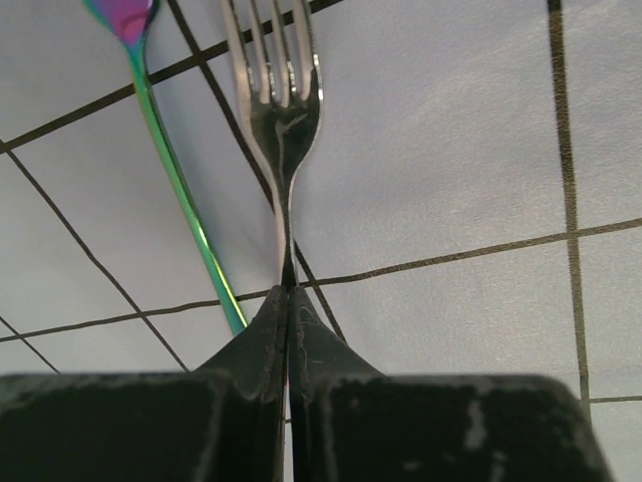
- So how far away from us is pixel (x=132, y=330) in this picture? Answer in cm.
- around 19.2 cm
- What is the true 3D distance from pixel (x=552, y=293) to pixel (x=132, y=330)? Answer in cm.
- around 17.0 cm
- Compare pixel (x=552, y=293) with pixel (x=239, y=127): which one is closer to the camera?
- pixel (x=239, y=127)
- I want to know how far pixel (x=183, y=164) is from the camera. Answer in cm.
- around 13.4 cm
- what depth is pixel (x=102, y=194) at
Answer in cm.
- around 14.6 cm
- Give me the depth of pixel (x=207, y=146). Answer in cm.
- around 12.8 cm
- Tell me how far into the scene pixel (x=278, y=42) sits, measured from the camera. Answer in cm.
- around 10.6 cm
